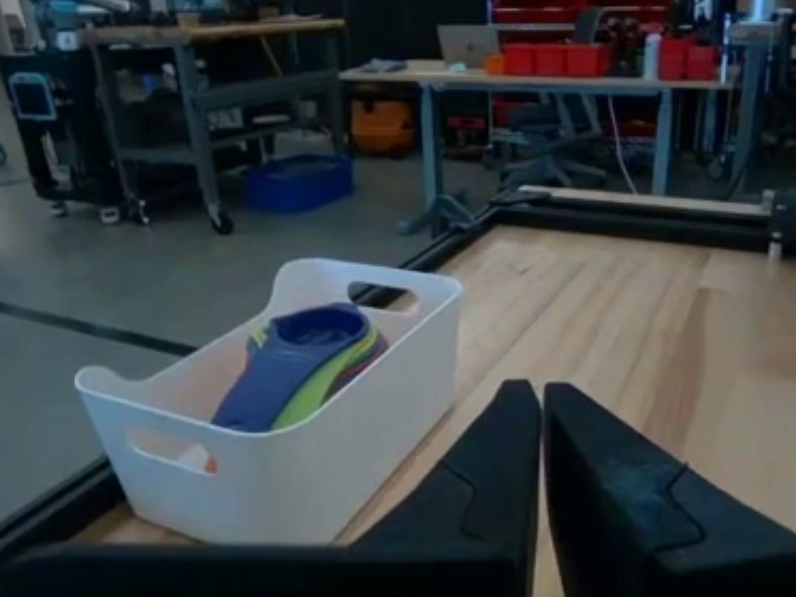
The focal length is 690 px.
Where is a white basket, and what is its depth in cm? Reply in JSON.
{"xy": [297, 476], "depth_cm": 30.7}
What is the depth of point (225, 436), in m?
0.295
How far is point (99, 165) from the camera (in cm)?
376.6
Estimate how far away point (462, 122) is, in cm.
447.6
